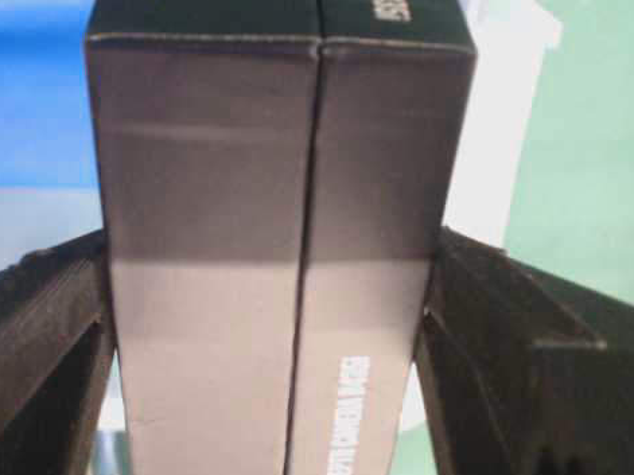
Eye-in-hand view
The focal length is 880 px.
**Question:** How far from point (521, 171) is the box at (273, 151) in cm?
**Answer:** Approximately 33.8 centimetres

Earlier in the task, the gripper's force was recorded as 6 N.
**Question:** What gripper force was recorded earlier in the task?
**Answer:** 6 N

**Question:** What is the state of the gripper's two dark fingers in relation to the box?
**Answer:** The fingers are positioned on opposite sides of the box, with the box between them.

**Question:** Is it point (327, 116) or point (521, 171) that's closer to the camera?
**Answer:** Point (327, 116)

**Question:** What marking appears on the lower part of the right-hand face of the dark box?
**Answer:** White printed lettering, including the word "CAMERA", runs sideways along the face.

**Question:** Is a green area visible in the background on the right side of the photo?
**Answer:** Yes, it is.

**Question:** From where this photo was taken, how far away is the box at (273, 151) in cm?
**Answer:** Approximately 11.8 centimetres

